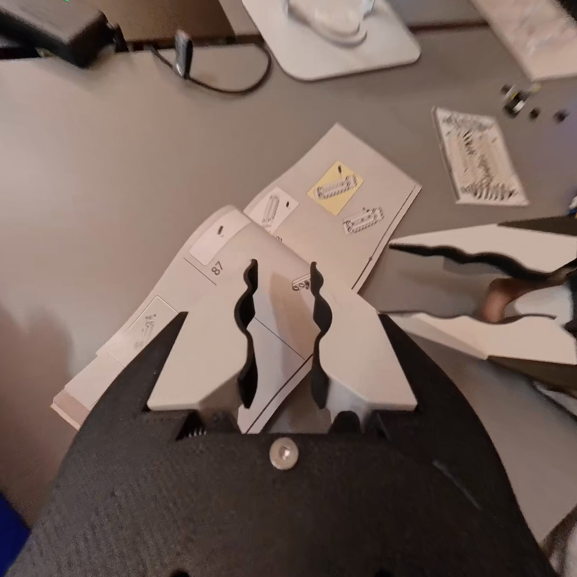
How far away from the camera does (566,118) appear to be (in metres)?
0.384

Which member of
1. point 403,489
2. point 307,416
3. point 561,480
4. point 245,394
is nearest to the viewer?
point 403,489

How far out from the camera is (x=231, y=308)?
9.6 centimetres

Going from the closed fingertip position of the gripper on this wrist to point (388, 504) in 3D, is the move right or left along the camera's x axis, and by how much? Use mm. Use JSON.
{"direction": "right", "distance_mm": 18}

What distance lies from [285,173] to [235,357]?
224 mm

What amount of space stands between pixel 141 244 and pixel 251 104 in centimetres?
20.1

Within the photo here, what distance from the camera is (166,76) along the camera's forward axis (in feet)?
0.861

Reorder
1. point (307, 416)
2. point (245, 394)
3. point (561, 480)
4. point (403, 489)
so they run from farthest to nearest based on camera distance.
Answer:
point (561, 480), point (307, 416), point (245, 394), point (403, 489)

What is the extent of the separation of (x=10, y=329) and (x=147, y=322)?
0.094m

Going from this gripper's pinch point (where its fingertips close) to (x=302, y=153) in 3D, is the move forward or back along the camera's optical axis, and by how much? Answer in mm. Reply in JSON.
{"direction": "forward", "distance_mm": 116}

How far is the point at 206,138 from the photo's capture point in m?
0.251

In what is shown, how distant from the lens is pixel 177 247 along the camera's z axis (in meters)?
0.214

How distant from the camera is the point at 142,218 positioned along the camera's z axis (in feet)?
0.705

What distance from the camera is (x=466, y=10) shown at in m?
0.417

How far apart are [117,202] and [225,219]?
10.4cm

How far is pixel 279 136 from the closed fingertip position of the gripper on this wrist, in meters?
0.194

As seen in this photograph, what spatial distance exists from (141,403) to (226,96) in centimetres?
32.2

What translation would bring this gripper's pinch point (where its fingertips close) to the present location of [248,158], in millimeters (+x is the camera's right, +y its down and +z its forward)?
(-42, -121, 101)

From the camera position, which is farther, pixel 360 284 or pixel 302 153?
pixel 302 153

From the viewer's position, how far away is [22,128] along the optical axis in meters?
0.217

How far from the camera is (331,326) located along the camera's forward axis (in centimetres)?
8.9

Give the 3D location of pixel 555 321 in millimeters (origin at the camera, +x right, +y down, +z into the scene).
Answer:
(166, 21, 150)

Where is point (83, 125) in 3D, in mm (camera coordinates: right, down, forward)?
(-194, -154, 229)

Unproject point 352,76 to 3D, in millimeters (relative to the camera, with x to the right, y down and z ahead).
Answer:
(84, -279, 318)

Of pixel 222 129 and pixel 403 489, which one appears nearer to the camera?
pixel 403 489

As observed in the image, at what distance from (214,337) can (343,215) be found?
0.208 metres

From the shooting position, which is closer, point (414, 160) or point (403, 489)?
point (403, 489)
